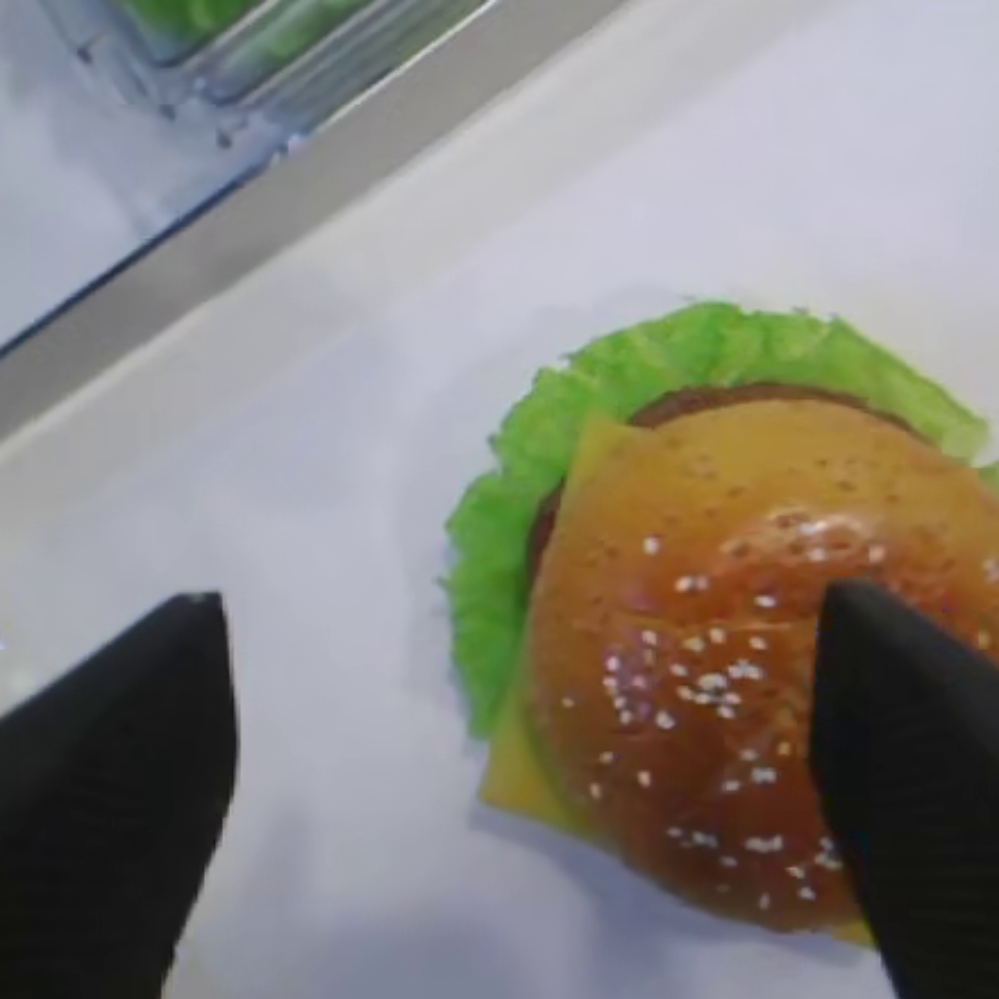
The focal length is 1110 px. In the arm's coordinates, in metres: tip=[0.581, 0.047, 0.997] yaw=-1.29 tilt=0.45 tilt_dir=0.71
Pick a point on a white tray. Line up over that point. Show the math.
White tray: at (968, 157)
Spot straight below the gripper: (589, 634)
Gap right in the picture ≈ 0.075 m
Gap up in the picture ≈ 0.094 m
Picture right, in the arm's axes = (cos(yaw), sin(yaw)) = (cos(-1.29), sin(-1.29)) = (0.277, -0.961)
Picture up, in the arm's axes = (-sin(yaw), cos(yaw)) = (0.961, 0.277)
Move = gap right × picture right + gap up × picture up = 0.075 × (0.277, -0.961) + 0.094 × (0.961, 0.277) = (0.111, -0.046) m
Goal = tip + move = (0.581, 0.047) + (0.111, -0.046) = (0.692, 0.001) m
Length of the move = √(0.111² + (-0.046)²) = 0.120 m
Lined up before moving (within 0.02 m)? 0.120 ≥ 0.02, so no
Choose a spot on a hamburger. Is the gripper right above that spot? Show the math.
Hamburger: at (716, 464)
Spot straight below the gripper: (589, 634)
Gap right in the picture ≈ 0.021 m
Gap up in the picture ≈ 0.027 m
Picture right, in the arm's axes = (cos(yaw), sin(yaw)) = (cos(-1.29), sin(-1.29)) = (0.277, -0.961)
Picture up, in the arm's axes = (-sin(yaw), cos(yaw)) = (0.961, 0.277)
Move = gap right × picture right + gap up × picture up = 0.021 × (0.277, -0.961) + 0.027 × (0.961, 0.277) = (0.032, -0.013) m
Goal = tip + move = (0.581, 0.047) + (0.032, -0.013) = (0.613, 0.034) m
Length of the move = √(0.032² + (-0.013)²) = 0.035 m
Lined up (within 0.02 m)? 0.035 ≥ 0.02, so no
